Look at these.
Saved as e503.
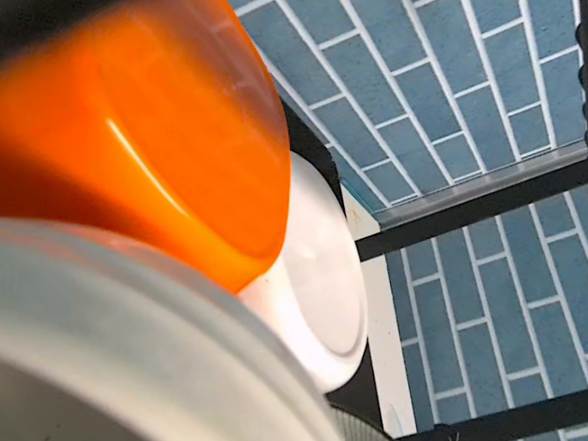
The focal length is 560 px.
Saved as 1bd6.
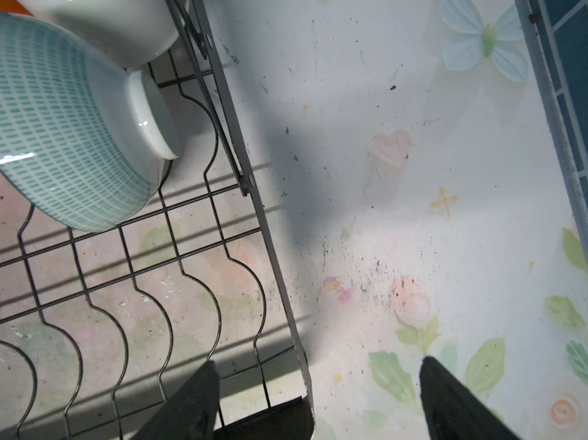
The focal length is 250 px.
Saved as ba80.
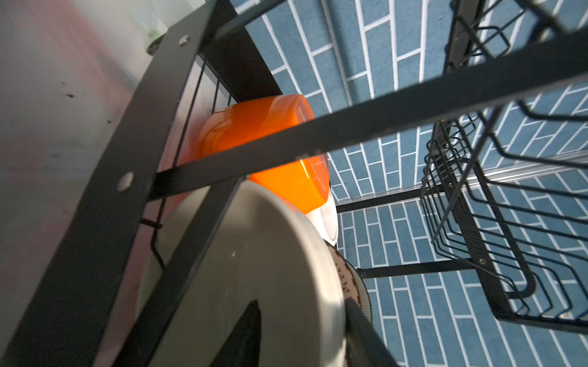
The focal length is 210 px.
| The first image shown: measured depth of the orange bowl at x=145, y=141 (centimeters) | 12.2 |
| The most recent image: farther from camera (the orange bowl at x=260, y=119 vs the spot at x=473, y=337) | spot at x=473, y=337 |
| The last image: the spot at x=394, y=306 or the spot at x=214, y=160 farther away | spot at x=394, y=306 |
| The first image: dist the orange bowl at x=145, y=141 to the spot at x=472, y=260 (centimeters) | 59.2 |
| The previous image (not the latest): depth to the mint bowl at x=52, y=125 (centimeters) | 12.7 |
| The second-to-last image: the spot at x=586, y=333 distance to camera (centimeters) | 20.0 |
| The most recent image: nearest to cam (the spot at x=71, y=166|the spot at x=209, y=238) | spot at x=209, y=238 |
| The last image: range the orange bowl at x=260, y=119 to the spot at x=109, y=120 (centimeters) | 9.8 |
